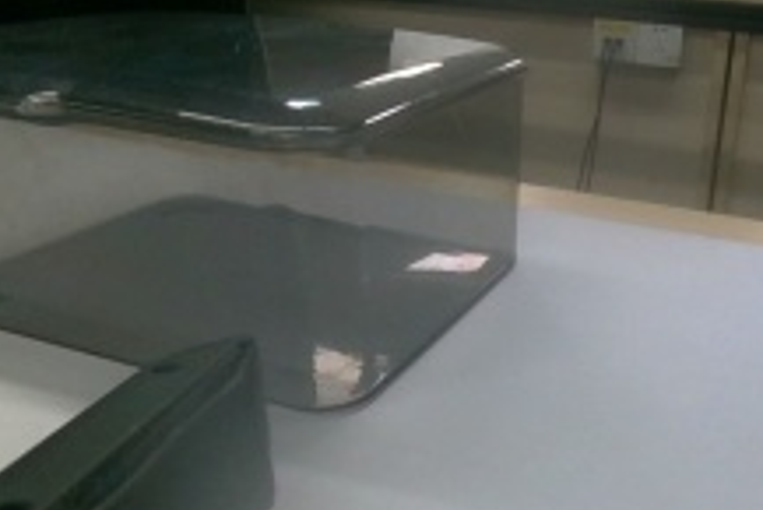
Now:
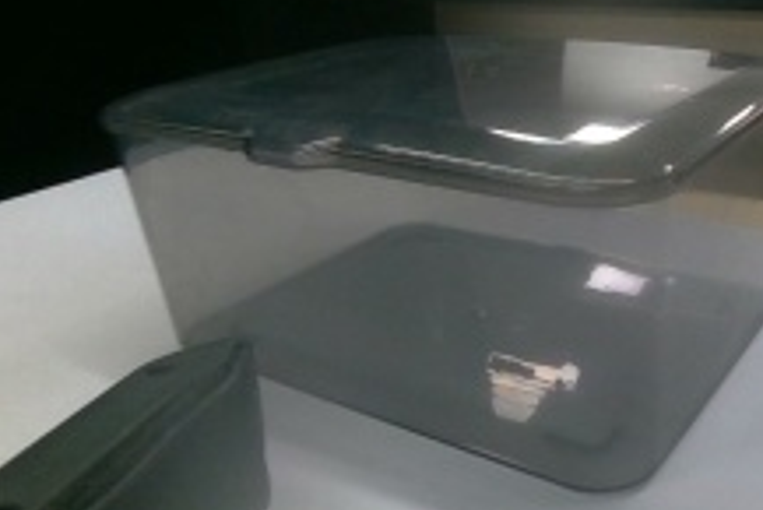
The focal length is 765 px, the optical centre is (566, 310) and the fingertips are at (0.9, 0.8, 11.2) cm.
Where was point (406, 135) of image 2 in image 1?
[127, 89]
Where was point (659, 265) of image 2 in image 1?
[393, 223]
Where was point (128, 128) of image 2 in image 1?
out of view
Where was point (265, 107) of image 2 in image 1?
out of view
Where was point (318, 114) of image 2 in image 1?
[46, 69]
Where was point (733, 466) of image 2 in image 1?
[451, 390]
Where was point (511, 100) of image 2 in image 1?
[238, 63]
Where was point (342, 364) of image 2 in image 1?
[90, 314]
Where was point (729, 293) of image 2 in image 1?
[468, 251]
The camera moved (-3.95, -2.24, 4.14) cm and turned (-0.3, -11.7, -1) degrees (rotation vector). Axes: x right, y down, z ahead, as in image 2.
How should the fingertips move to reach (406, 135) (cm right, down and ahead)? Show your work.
In image 1: (127, 89)
Lens distortion: small
Corrected for the turn = (127, 89) rotated by (0.3, 11.7, 1) degrees = (318, 98)
Disparity in x = 318 - 406 = -88 px
Pixels from centre = 318 - 566 = -248 px
Depth = (focal length * move right - pixels from centre * move ahead) / disparity = (765 * (-3.95) - (-248) * 4.14) / (-88) = (-3021.75 - (-1026.72)) / (-88) = -1995.03 / (-88) = 22.7 cm
Right of the camera = (x - centre x) * depth / focal length = (406 - 566) * 22.7 / 765 = -4.7 cm
Down from the camera = (y - centre y) * depth / focal length = (135 - 310) * 22.7 / 765 = -5.2 cm
Offset = (right, down, depth) - fingertips = (-4.7, -5.2, 22.7) - (0.9, 0.8, 11.2) = (-5.6, -6.0, 11.5) cm
Between the fingers? no
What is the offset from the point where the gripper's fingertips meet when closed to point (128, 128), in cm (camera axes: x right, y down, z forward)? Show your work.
In image 1: out of view, so can't triangulate
Depth ≈ 27.6 cm
Right of the camera ≈ -16.0 cm
Down from the camera ≈ -6.6 cm
Offset = (right, down, depth) - fingertips = (-16.0, -6.6, 27.6) - (0.9, 0.8, 11.2) = (-16.9, -7.4, 16.4) cm
Between the fingers? no
